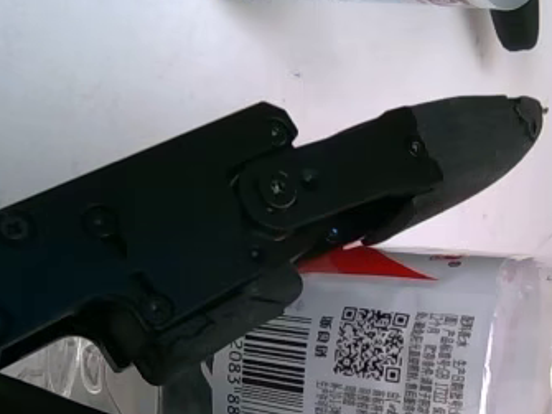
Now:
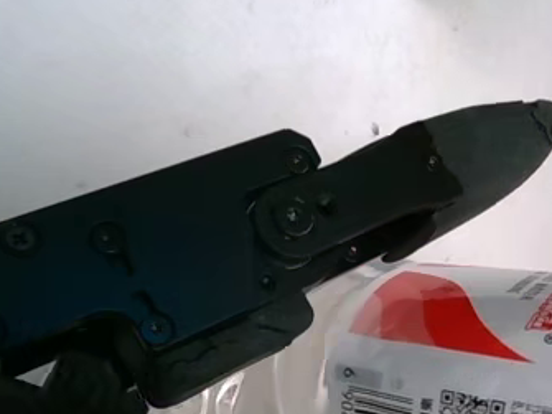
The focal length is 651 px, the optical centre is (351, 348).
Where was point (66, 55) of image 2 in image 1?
out of view
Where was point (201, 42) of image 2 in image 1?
out of view
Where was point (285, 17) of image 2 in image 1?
out of view
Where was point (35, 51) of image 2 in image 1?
out of view
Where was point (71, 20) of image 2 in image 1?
out of view
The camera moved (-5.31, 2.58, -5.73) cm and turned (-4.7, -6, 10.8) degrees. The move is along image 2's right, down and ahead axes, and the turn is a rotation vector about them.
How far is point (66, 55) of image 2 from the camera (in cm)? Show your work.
Match in image 1: out of view, so can't triangulate
Estimated depth: about 13.3 cm
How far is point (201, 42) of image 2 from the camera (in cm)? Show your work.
Match in image 1: out of view, so can't triangulate
Estimated depth: about 15.9 cm
